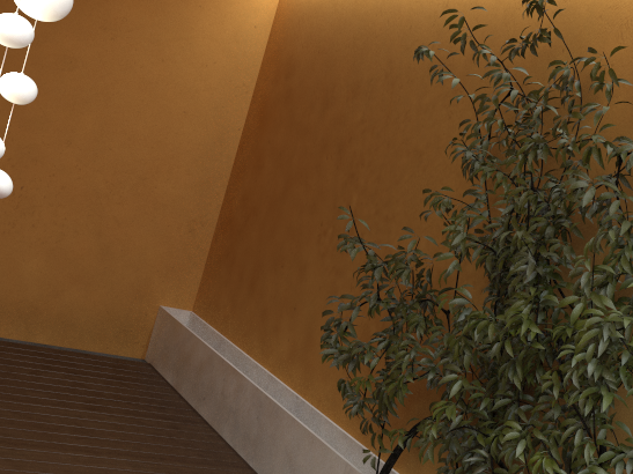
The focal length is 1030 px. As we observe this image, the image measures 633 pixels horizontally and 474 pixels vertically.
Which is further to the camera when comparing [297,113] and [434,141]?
[297,113]

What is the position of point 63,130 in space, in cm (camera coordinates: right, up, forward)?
(-166, 70, 672)

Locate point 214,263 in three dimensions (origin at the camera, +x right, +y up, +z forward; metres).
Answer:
(-0.72, -0.18, 7.23)

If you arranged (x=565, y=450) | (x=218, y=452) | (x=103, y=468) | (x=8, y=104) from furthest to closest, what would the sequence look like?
(x=8, y=104) > (x=218, y=452) > (x=103, y=468) > (x=565, y=450)

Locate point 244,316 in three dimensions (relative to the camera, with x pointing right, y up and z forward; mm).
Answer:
(-462, -509, 6645)

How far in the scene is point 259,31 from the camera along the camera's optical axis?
283 inches

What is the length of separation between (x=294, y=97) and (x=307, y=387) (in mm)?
1971

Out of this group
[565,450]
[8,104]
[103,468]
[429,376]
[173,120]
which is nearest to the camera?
[565,450]

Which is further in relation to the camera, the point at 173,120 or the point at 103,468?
the point at 173,120

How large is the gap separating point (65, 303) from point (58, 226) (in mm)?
538

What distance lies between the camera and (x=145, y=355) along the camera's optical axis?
24.0 feet

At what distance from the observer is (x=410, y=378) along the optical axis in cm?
405

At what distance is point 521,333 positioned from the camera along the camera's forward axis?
11.7 ft

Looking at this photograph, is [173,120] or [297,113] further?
[173,120]

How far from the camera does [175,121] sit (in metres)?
7.05

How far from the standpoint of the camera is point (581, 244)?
4130 mm

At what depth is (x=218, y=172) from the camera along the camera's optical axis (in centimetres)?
727

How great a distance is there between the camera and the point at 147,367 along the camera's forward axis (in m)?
7.08

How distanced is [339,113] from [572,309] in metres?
2.60

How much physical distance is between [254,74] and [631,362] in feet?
14.2

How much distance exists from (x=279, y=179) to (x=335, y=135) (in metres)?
0.67

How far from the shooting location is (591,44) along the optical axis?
14.1 feet

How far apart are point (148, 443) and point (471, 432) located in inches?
87.0
